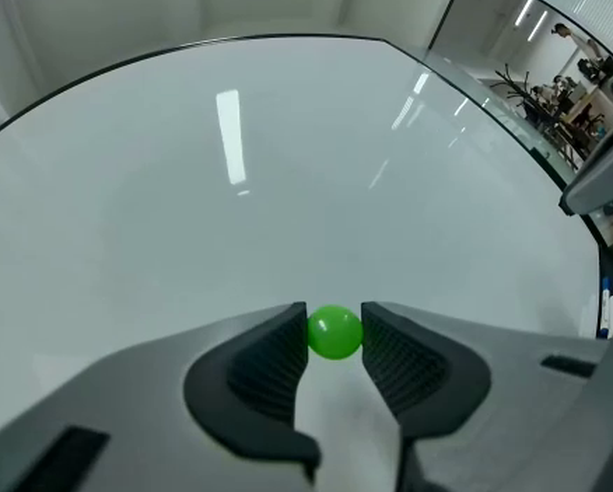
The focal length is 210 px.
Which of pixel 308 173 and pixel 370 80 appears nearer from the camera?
pixel 308 173

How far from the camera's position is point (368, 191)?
20.1 centimetres

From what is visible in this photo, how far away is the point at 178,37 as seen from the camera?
3.519ft

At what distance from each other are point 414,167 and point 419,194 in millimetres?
42

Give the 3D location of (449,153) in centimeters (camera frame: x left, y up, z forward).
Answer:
(-21.1, 13.0, 24.9)

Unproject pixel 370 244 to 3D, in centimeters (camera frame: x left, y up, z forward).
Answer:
(-5.5, 0.0, 18.0)

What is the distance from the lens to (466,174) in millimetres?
236

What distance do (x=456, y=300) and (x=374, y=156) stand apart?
177mm

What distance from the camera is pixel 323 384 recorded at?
13.9 cm

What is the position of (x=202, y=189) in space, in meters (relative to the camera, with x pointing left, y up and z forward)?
(0.095, 0.047, 0.179)

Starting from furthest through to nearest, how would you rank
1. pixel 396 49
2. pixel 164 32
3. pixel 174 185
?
pixel 164 32 → pixel 396 49 → pixel 174 185

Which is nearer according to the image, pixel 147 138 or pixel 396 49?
pixel 147 138

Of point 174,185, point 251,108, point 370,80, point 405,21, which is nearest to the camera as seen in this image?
point 174,185

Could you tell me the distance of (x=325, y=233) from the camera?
0.179 meters

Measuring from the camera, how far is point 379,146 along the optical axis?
9.06 inches

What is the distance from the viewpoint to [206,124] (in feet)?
0.684

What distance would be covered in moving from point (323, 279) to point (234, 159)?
143 millimetres

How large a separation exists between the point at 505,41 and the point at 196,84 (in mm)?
4181

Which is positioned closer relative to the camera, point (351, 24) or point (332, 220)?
point (332, 220)

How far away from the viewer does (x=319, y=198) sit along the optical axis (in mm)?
191

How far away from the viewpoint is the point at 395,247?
0.182m

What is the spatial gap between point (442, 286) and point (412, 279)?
33 millimetres

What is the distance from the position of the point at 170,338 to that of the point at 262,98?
0.279 metres
